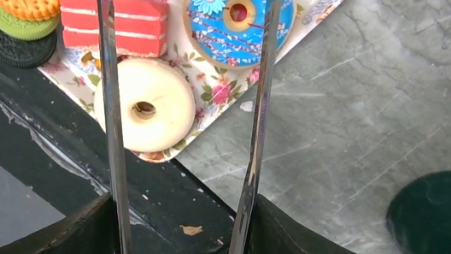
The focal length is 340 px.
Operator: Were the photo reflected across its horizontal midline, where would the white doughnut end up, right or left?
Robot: left
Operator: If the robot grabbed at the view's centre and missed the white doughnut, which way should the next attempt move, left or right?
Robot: left
